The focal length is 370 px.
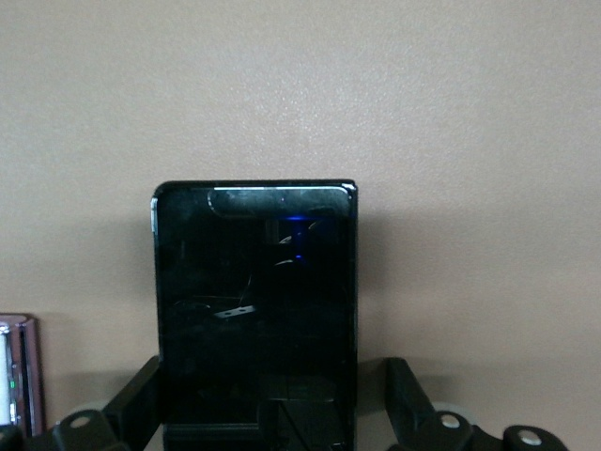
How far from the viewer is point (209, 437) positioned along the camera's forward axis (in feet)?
0.40

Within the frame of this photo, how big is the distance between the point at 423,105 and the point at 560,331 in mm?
100

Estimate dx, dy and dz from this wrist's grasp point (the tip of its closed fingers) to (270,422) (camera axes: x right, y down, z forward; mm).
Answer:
(0, 2, -44)

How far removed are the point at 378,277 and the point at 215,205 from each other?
0.214ft

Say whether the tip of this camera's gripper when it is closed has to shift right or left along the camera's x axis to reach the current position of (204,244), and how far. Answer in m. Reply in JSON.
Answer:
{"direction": "left", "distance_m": 0.021}

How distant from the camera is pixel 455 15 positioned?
12.4 centimetres

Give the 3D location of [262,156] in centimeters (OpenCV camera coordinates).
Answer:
(-1.5, -2.6, 13.1)

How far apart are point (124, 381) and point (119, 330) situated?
21 mm

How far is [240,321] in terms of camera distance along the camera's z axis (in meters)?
0.12

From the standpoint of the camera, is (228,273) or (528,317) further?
(528,317)

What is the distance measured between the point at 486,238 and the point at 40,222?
6.54 inches

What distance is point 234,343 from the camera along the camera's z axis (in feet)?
0.39

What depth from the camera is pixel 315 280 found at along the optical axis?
115 millimetres

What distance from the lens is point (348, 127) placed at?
0.13m

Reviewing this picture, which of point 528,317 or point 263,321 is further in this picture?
point 528,317

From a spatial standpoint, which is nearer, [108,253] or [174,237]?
[174,237]

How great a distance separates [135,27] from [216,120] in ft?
0.14

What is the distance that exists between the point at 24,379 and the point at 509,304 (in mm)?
182

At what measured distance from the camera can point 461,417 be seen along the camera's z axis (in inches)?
4.12

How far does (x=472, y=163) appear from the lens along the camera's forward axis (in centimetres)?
13.1

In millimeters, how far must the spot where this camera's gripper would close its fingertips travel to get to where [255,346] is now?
53

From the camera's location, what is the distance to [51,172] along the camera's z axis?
0.435 feet

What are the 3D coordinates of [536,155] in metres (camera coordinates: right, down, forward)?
(0.084, -0.027, 0.130)

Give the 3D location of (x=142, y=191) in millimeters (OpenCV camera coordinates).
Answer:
(-59, -14, 133)
